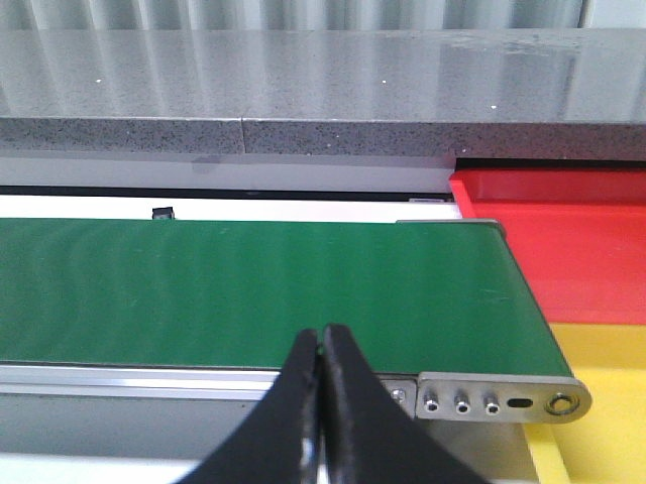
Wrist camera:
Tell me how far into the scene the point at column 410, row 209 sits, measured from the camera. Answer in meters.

Maybe 0.54 m.

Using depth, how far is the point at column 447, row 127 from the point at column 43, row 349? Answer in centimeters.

I get 39 cm.

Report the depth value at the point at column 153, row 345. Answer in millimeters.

265 mm or so.

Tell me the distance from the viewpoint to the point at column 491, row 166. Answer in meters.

I'd say 0.53 m.

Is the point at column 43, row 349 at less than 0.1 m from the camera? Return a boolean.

False

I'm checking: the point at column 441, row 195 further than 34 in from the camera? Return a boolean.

False

